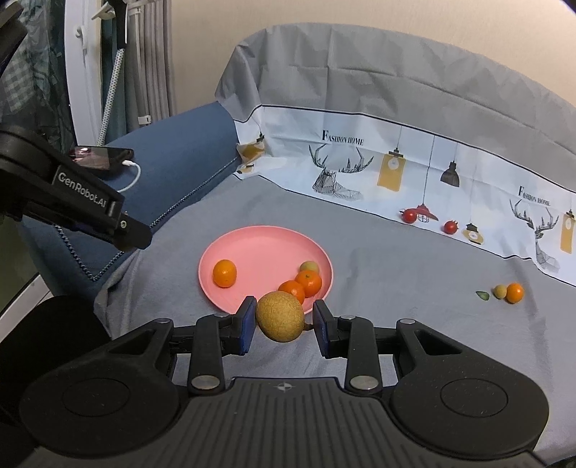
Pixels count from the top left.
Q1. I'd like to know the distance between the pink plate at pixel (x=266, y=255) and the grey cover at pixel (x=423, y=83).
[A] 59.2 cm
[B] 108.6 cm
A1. [A] 59.2 cm

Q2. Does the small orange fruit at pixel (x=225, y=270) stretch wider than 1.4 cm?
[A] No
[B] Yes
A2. [B] Yes

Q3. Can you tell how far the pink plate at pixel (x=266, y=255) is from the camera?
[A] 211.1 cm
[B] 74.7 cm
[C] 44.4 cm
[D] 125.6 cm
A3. [C] 44.4 cm

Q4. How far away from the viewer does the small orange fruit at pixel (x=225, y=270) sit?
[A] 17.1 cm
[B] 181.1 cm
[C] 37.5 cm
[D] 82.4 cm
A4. [C] 37.5 cm

